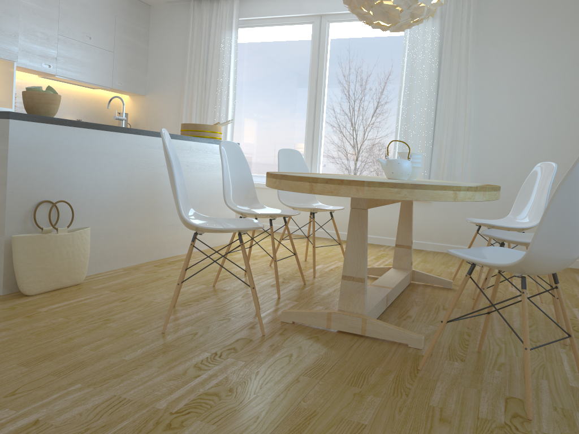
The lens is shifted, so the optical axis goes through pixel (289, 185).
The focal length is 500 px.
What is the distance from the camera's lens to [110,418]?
1.45 metres

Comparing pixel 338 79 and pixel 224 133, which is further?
pixel 224 133

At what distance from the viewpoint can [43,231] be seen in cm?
276

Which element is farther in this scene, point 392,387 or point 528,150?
point 528,150

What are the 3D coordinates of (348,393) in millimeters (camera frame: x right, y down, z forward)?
(202, 711, 1708)

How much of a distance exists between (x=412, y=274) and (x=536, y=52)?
8.64ft

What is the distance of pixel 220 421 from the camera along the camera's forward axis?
1.47m

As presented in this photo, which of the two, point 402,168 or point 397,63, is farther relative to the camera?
point 397,63

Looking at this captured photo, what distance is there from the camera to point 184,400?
62.3 inches

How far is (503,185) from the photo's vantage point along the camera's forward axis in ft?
15.7

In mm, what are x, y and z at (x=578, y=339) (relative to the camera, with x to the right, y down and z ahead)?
(1419, 760, 2459)

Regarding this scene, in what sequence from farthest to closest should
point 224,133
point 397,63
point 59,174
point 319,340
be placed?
point 224,133, point 397,63, point 59,174, point 319,340

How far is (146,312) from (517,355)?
1724 mm

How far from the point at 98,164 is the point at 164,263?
2.98 ft

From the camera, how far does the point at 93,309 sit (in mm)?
2445

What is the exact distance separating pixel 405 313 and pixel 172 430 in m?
1.63

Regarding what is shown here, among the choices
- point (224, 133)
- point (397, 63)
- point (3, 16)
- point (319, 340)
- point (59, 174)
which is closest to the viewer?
point (319, 340)

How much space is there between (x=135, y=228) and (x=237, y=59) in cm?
304

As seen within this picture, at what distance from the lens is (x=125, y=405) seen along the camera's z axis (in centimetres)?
153

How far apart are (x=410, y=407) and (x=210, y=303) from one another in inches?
52.3

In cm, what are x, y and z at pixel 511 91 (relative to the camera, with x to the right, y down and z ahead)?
(211, -89, 475)

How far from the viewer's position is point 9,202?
8.50 ft

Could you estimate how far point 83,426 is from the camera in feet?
4.59
